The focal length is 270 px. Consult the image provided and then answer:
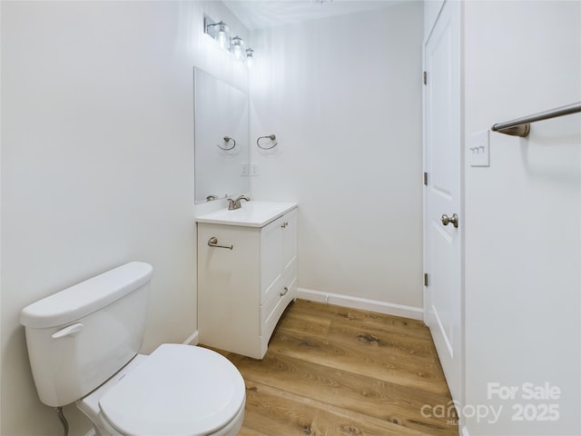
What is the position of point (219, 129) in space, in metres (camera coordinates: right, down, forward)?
(-0.53, -0.65, 2.01)

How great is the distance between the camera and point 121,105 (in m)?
1.22

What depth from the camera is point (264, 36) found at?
2.38m

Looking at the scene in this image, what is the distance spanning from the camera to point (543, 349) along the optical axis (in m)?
0.65

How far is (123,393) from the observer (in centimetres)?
90

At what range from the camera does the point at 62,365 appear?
87 cm

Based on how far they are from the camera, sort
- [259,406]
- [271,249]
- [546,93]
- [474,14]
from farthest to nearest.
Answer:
[271,249] → [259,406] → [474,14] → [546,93]

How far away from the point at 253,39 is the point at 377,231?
6.52 ft

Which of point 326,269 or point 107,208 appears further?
point 326,269

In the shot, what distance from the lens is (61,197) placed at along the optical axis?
1.00m

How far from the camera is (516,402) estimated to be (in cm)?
76

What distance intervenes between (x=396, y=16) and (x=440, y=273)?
1884mm

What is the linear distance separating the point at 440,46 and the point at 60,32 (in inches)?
69.2

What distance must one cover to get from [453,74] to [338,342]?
66.7 inches

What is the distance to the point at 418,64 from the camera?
2.01 m

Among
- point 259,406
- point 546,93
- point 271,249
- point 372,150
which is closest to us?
point 546,93

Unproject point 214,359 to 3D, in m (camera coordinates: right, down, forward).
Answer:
(-0.30, 0.56, 1.07)

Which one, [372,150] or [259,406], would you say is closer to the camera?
[259,406]

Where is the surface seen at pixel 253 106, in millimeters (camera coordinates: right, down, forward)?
(-330, -998, 2443)

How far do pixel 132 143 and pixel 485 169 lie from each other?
4.84 ft

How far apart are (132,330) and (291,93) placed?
81.0 inches

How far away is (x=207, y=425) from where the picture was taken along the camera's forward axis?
0.80 meters

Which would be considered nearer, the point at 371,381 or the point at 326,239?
the point at 371,381
